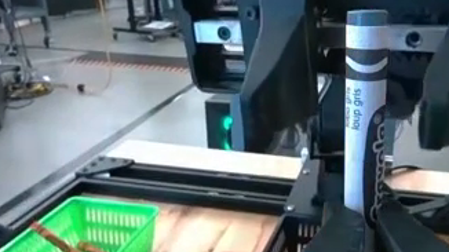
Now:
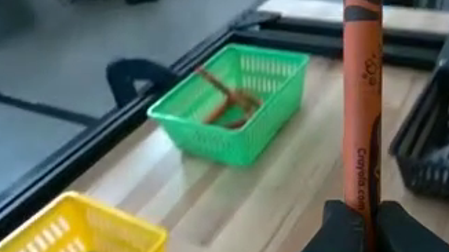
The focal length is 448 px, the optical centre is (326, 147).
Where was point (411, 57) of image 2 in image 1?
[264, 202]
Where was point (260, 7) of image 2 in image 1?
[113, 152]
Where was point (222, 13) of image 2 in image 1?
[74, 145]
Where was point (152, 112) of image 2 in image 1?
out of view
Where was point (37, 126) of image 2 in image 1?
out of view
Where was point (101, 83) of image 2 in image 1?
out of view
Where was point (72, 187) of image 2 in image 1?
out of view
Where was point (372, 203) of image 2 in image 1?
on the gripper
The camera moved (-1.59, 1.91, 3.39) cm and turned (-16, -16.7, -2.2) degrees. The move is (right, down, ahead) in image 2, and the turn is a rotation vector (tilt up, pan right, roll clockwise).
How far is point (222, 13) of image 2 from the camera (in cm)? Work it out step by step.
Match in image 1: (74, 145)
Lens distortion: small
With the camera's turn undone = (74, 145) rotated by (16, 16.7, 2.2) degrees = (222, 16)
Shift in y = 16 - 13 = 3 px, too small to triangulate
Depth ≈ 303.8 cm
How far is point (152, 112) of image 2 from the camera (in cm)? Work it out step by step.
Match in image 1: out of view, so can't triangulate
Depth ≈ 44.5 cm
